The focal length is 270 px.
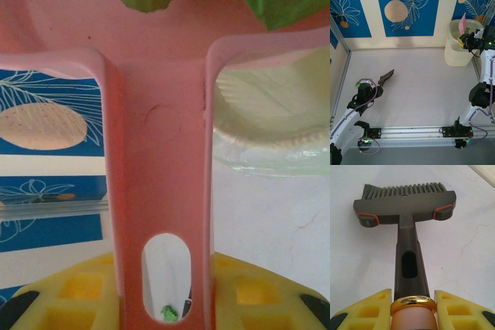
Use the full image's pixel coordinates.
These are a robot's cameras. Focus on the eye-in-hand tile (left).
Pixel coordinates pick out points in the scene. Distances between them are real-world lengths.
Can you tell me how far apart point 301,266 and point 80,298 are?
0.439 meters

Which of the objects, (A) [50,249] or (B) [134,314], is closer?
(B) [134,314]

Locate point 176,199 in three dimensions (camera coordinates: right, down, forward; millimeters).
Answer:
(3, 9, 73)

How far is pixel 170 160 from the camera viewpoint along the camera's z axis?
0.072 m

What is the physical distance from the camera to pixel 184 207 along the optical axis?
0.239 ft

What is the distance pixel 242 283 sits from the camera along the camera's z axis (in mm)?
73

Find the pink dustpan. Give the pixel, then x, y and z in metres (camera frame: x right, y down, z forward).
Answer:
(156, 137), at (-0.002, -0.007, 0.072)

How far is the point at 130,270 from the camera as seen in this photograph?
0.249 ft

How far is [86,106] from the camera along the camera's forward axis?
1.574 ft

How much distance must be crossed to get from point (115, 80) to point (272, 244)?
18.80 inches

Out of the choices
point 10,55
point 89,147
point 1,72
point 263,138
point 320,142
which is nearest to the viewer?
point 10,55

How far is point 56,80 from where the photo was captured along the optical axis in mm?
405

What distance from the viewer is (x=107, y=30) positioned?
0.099 m

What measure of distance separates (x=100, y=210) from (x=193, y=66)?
100.3 centimetres

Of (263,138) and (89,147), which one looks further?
(89,147)

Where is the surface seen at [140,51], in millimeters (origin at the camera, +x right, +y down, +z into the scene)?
(-9, -42, 99)

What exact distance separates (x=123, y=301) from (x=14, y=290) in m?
0.931

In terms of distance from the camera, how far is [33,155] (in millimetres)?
607
